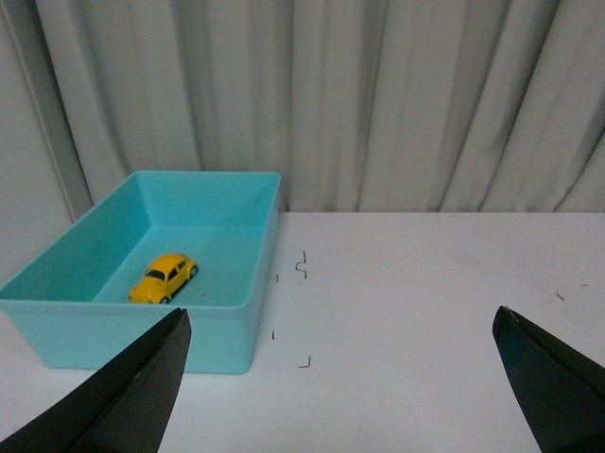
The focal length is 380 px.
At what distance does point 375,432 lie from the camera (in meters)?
0.336

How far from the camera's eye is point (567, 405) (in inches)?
3.03

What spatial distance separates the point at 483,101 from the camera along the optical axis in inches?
21.81

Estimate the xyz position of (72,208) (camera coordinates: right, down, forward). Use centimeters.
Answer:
(-37.0, -3.9, 60.3)

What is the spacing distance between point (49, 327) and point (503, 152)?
2.153 ft

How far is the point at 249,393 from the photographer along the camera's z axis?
37.0cm

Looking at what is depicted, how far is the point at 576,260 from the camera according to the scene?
0.577 meters

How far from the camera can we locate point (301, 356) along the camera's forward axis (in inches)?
16.06

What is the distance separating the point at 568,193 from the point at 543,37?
0.268m

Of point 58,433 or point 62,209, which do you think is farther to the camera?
point 62,209

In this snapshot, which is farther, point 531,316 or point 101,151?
point 101,151

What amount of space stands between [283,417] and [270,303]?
15.8 centimetres

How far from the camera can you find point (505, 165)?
1.991 feet

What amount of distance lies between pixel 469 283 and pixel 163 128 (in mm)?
500

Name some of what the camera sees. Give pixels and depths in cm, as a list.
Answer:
- pale wall panel [28, 170]: 53.0 cm
- yellow beetle toy [164, 276]: 44.8 cm
- turquoise bin [232, 327]: 33.6 cm

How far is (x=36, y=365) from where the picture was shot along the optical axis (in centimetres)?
40.0

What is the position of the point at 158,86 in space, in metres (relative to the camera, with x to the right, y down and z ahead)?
(-0.205, -0.208, 0.536)
